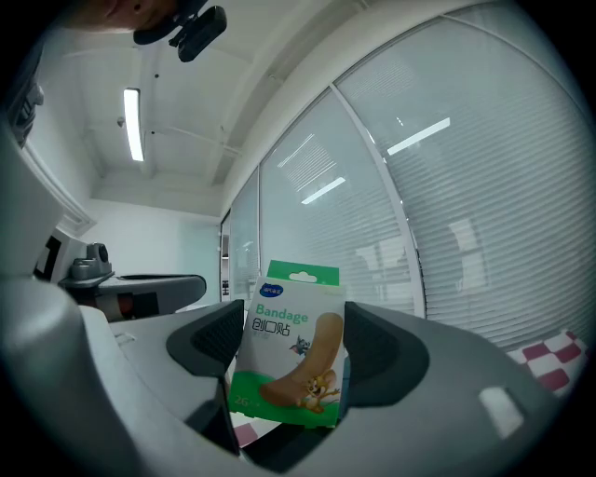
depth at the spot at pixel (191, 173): 250.4 cm
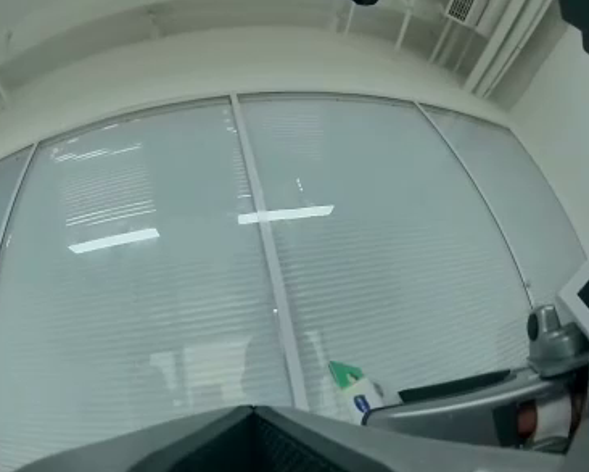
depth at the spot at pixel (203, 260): 66.2 cm
